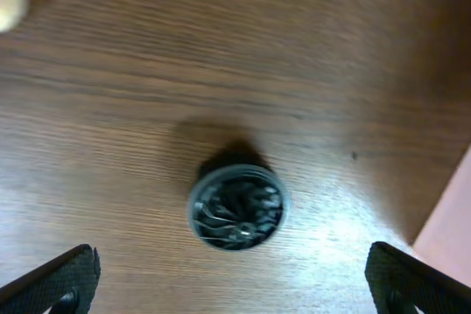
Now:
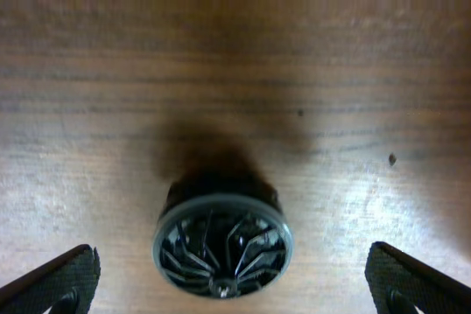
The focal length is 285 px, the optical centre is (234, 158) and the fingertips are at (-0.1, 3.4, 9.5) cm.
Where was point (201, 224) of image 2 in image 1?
[230, 185]
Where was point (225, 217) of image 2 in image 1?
[246, 181]
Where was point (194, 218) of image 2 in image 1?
[223, 182]
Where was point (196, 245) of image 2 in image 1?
[226, 201]
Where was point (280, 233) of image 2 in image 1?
[282, 197]
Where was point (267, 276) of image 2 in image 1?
[271, 230]
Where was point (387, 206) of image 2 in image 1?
[350, 192]
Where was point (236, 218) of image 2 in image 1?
[254, 182]
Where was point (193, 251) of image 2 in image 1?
[224, 205]
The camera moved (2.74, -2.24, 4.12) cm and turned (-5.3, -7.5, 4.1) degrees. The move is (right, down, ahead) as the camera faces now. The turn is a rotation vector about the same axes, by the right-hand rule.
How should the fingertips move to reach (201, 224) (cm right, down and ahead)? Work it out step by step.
Same point in image 1: (230, 185)
Lens distortion: small
Corrected for the turn = (230, 185) rotated by (5.3, 7.5, -4.1) degrees = (268, 158)
Parallax in x = 268 − 201 = 67 px
Pixels from centre = 268 − 234 = 34 px
Depth = (focal length × move right − pixels from centre × move ahead) / parallax = (285 × 2.74 − 34 × 4.12) / 67 = (780.9 − 140.08) / 67 = 640.82 / 67 = 9.6 cm
Right of the camera = (x − centre x) × depth / focal length = (201 − 234) × 9.6 / 285 = -1.1 cm
Down from the camera = (y − centre y) × depth / focal length = (224 − 158) × 9.6 / 285 = 2.2 cm
From the fingertips = (right, down, depth) − fingertips = (-1.1, 2.2, 9.6) − (-0.1, 3.4, 9.5) = (-1.0, -1.2, 0.1) cm
Between the fingers? maybe
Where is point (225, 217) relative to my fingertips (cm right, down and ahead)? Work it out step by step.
Same point in image 1: (246, 181)
Lens distortion: small
Corrected for the turn = (246, 181) rotated by (5.3, 7.5, -4.1) degrees = (284, 152)
Parallax in y = 152 − 217 = -65 px
Pixels from centre = 152 − 158 = -6 px
Depth = (focal length × move down − pixels from centre × move ahead) / parallax = (285 × (-2.24) − (-6) × 4.12) / (-65) = (-638.4 − (-24.72)) / (-65) = -613.68 / (-65) = 9.4 cm
Right of the camera = (x − centre x) × depth / focal length = (225 − 234) × 9.4 / 285 = -0.3 cm
Down from the camera = (y − centre y) × depth / focal length = (217 − 158) × 9.4 / 285 = 1.9 cm
From the fingertips = (right, down, depth) − fingertips = (-0.3, 1.9, 9.4) − (-0.1, 3.4, 9.5) = (-0.2, -1.5, -0.1) cm
Between the fingers? maybe
